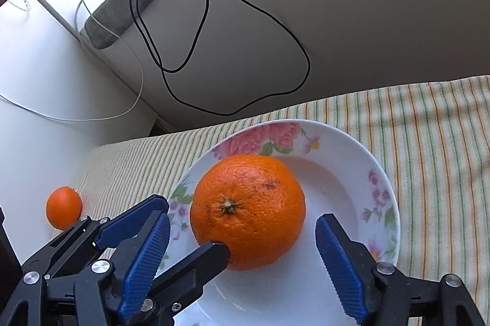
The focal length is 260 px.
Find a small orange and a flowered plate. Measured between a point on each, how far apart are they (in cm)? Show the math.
Small orange: at (249, 202), depth ≈ 13.7 cm
Flowered plate: at (274, 319), depth ≈ 13.2 cm
Offset in the image plane ≈ 7.9 cm
Depth offset = 13.7 − 13.2 = 0.5 cm
Straight-line distance = √(offset in the image plane² + depth offset²) = √(7.9² + 0.5²) = 7.9 cm
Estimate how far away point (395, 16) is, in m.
0.28
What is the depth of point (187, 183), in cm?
21.2
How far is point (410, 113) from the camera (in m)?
0.16
